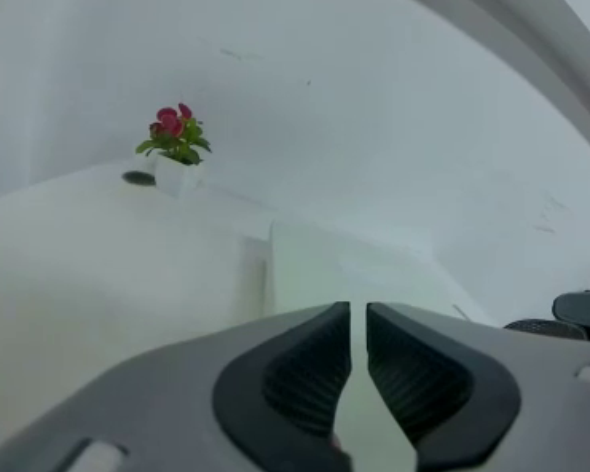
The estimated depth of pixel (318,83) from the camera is 441 mm.
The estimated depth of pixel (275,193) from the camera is 544 mm.
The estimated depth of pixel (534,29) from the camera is 288 mm.
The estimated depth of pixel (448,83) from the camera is 411 mm.
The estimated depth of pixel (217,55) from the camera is 429 mm.
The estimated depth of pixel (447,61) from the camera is 390 mm.
